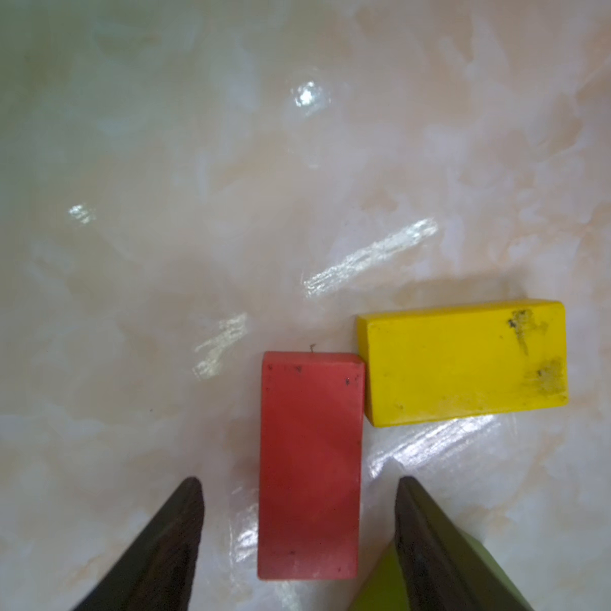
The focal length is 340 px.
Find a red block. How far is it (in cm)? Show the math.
Position in the image: (313, 387)
Edges: (260, 465), (360, 467)
Size in the image = √((360 - 260)² + (467 - 465)²) = 100 px
Real size ≈ 2.9 cm
Depth = focal length × real size / size in the image = 340 × 2.9 / 100 = 9.9 cm
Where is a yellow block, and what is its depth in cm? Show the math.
Position in the image: (473, 359)
Edges: (368, 370), (566, 352)
Size in the image = √((566 - 368)² + (370 - 352)²) = 199 px
Real size ≈ 5.8 cm
Depth = focal length × real size / size in the image = 340 × 5.8 / 199 = 9.9 cm
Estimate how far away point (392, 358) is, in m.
0.098
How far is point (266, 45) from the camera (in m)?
0.106
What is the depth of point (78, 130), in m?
0.104
